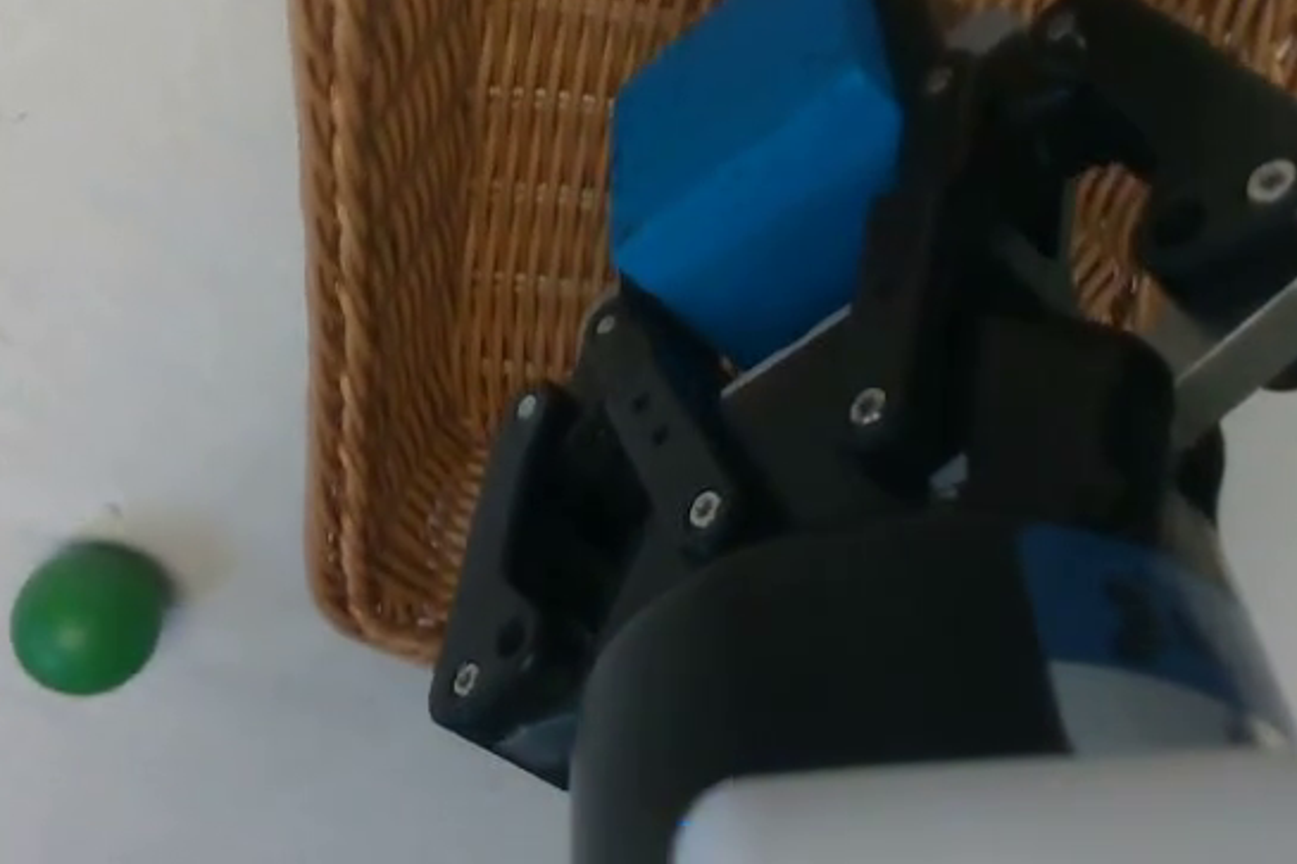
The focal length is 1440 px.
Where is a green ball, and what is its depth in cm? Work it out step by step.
Position in the image: (86, 612)
Edges: (20, 587), (156, 645)
Span in the image = √((156 - 20)² + (645 - 587)²) = 148 px
Actual span ≈ 4.3 cm
Depth = focal length × actual span / span in the image = 1440 × 4.3 / 148 = 41.8 cm
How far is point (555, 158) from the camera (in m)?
0.34
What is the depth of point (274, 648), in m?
0.49
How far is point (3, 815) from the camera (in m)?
0.55
